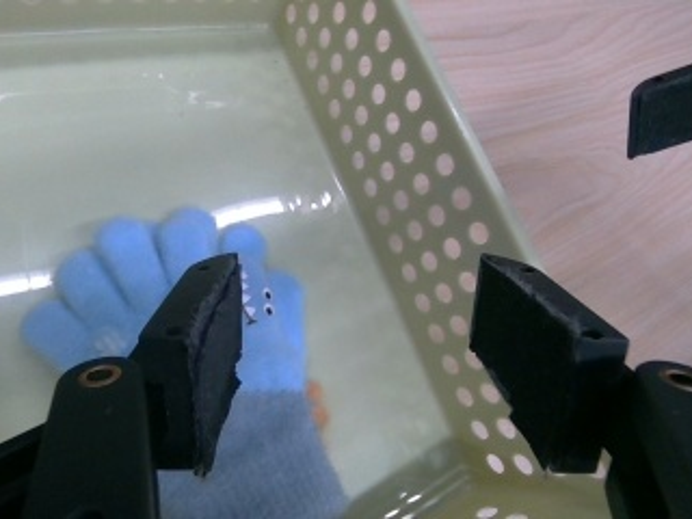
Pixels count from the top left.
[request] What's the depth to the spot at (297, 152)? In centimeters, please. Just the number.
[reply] 24.1
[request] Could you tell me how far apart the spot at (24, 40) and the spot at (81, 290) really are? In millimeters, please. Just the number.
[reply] 125
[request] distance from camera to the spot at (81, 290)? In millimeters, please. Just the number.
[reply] 166
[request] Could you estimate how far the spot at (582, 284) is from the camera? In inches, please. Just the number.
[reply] 11.8
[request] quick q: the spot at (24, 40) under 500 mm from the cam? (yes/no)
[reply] Yes
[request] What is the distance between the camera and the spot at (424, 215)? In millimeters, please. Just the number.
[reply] 202
